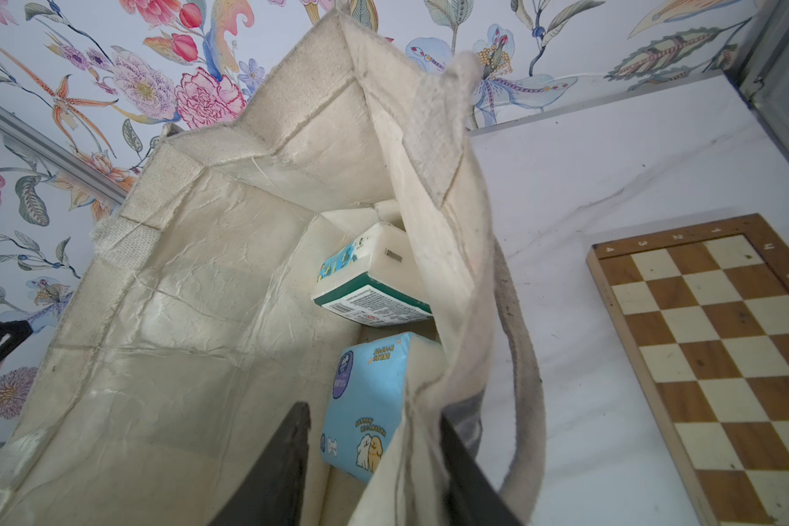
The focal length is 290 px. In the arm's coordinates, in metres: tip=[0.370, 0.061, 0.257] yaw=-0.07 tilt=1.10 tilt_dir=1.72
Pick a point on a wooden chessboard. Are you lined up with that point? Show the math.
Wooden chessboard: pixel (703, 356)
Spot straight below the gripper: (463, 451)
Error right in the image ≈ 0.192 m
Error up in the image ≈ 0.057 m
Image right, in the arm's axes = (cos(yaw), sin(yaw)) = (cos(-0.07), sin(-0.07)) = (0.998, -0.070)
Image up, in the arm's axes = (-sin(yaw), cos(yaw)) = (0.070, 0.998)
Move = error right × image right + error up × image up = 0.192 × (0.998, -0.070) + 0.057 × (0.070, 0.998) = (0.196, 0.043) m
Target = tip + move = (0.370, 0.061) + (0.196, 0.043) = (0.566, 0.104) m
Length of the move = √(0.196² + 0.043²) = 0.201 m
Lined up (within 0.02 m)? 0.201 ≥ 0.02, so no
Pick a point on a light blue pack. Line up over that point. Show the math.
Light blue pack: pixel (369, 401)
Spot straight below the gripper: (463, 451)
Error right in the image ≈ -0.053 m
Error up in the image ≈ 0.027 m
Image right, in the arm's axes = (cos(yaw), sin(yaw)) = (cos(-0.07), sin(-0.07)) = (0.998, -0.070)
Image up, in the arm's axes = (-sin(yaw), cos(yaw)) = (0.070, 0.998)
Move = error right × image right + error up × image up = -0.053 × (0.998, -0.070) + 0.027 × (0.070, 0.998) = (-0.051, 0.031) m
Target = tip + move = (0.370, 0.061) + (-0.051, 0.031) = (0.319, 0.092) m
Length of the move = √((-0.051)² + 0.031²) = 0.060 m
Lined up before moving (within 0.02 m)? 0.060 ≥ 0.02, so no
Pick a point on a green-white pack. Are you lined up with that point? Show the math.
Green-white pack: pixel (374, 283)
Spot straight below the gripper: (463, 451)
Error right in the image ≈ -0.031 m
Error up in the image ≈ 0.099 m
Image right, in the arm's axes = (cos(yaw), sin(yaw)) = (cos(-0.07), sin(-0.07)) = (0.998, -0.070)
Image up, in the arm's axes = (-sin(yaw), cos(yaw)) = (0.070, 0.998)
Move = error right × image right + error up × image up = -0.031 × (0.998, -0.070) + 0.099 × (0.070, 0.998) = (-0.024, 0.101) m
Target = tip + move = (0.370, 0.061) + (-0.024, 0.101) = (0.346, 0.162) m
Length of the move = √((-0.024)² + 0.101²) = 0.104 m
Lined up (within 0.02 m)? 0.104 ≥ 0.02, so no
